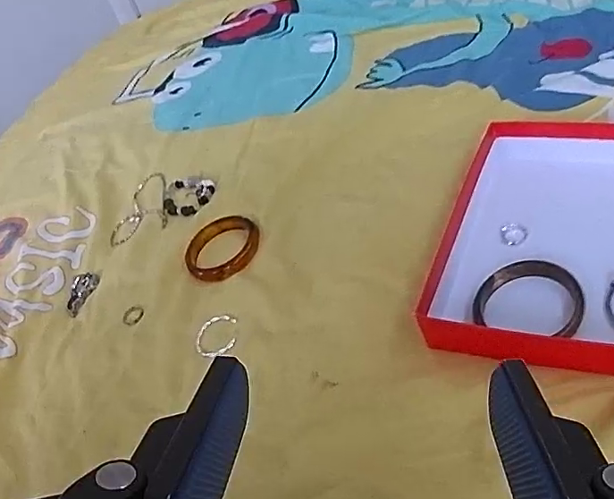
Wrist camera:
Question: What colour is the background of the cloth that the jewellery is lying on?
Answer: The cloth's background is yellow.

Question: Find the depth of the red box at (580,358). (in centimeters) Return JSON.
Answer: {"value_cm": 29.1}

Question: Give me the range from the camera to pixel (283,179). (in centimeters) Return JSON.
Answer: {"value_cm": 55.5}

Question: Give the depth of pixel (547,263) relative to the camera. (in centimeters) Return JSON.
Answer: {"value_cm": 36.0}

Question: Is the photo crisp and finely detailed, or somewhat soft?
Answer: It is somewhat soft, with fine details looking smeared.

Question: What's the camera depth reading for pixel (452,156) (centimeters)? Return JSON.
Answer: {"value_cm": 48.3}

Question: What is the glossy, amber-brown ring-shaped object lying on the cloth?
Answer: It looks like a bangle bracelet.

